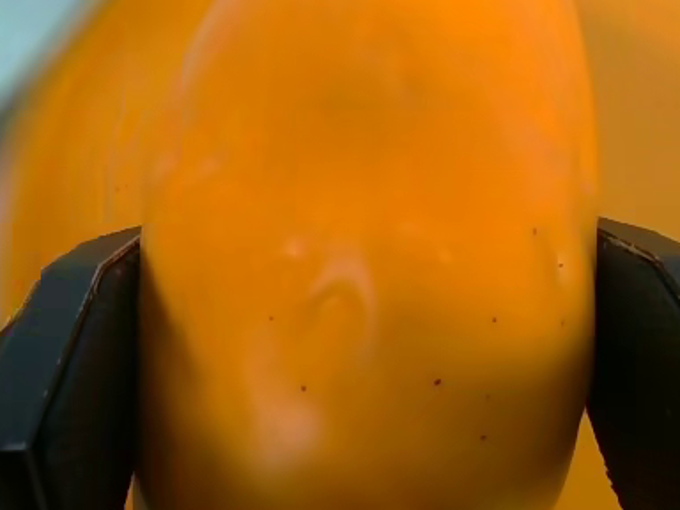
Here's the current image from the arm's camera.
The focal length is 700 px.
Can you tell how far the yellow oblong fruit at pixel (367, 232) is from the camera? Answer in mm. Number only.
71
Can you tell how far the spot at pixel (296, 160) is from the camera? Answer in mm. Number only.
74
Can you tell how far the spot at pixel (225, 197) is from the camera? Answer in mm. Number only.
74
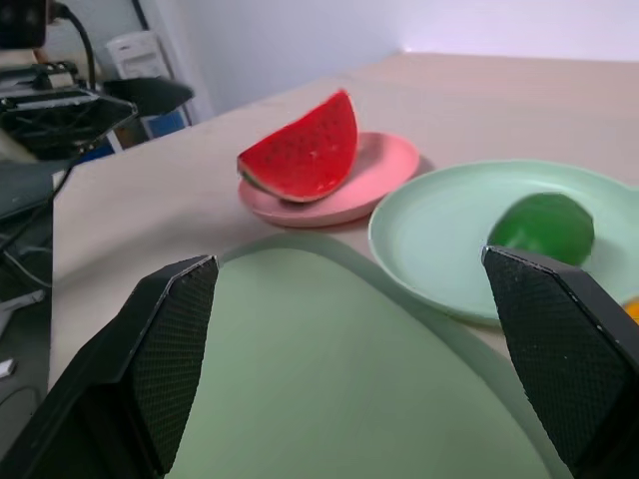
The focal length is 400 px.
Can you tell how far the glossy green fruit at pixel (544, 226) is from the camera? Answer in mm. Number only.
233
Can you tell how far the mint plate at pixel (439, 226) is from the camera? Answer in mm. Number only.
312
Can you tell how far the red watermelon wedge at pixel (303, 151) is from the camera? Answer in mm. Number only.
406
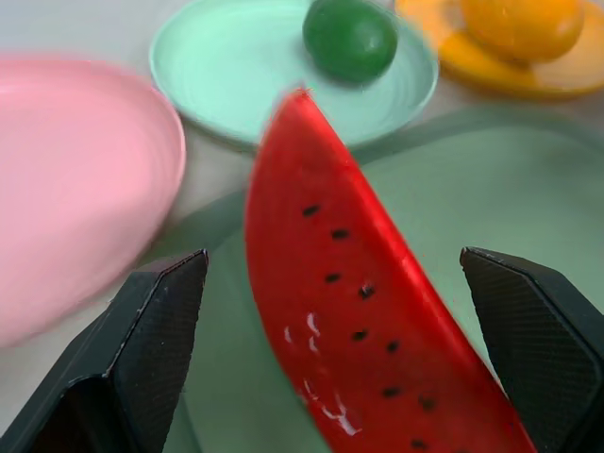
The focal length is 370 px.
Can you tell how far the wedge at pixel (350, 311) is from the camera? Answer in mm. Number only.
106
Can you tell how far the yellow fruit at pixel (525, 24) is from the camera? Answer in mm. Number only.
255
Can you tell how far the spot at pixel (154, 342) is from the camera? Answer in mm. Number only.
69
